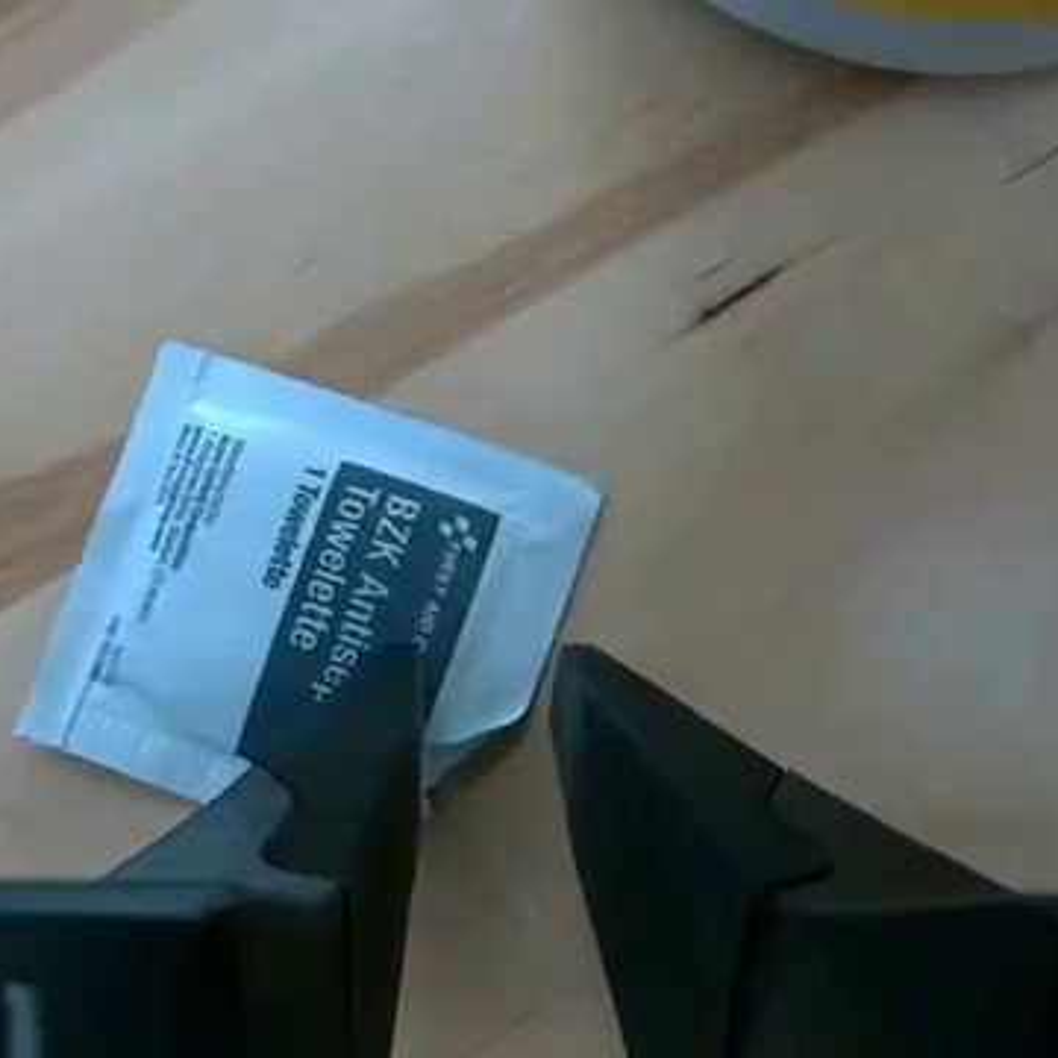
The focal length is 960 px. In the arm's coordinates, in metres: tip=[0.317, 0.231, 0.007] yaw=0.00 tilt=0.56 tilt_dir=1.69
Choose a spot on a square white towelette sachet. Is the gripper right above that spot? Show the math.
Square white towelette sachet: at (310, 574)
Where the gripper would land: (507, 703)
Error right in the picture: about -0.023 m
Error up in the picture: about 0.015 m
Picture right, in the arm's axes = (cos(yaw), sin(yaw)) = (cos(0.00), sin(0.00)) = (1.000, 0.000)
Picture up, in the arm's axes = (-sin(yaw), cos(yaw)) = (0.000, 1.000)
Move = error right * picture right + error up * picture up = -0.023 * (1.000, 0.000) + 0.015 * (0.000, 1.000) = (-0.023, 0.015) m
Target = tip + move = (0.317, 0.231) + (-0.023, 0.015) = (0.294, 0.246) m
Distance to move = sqrt((-0.023)^2 + 0.015^2) = 0.027 m
Lined up (within 0.02 m)? 0.027 >= 0.02, so no
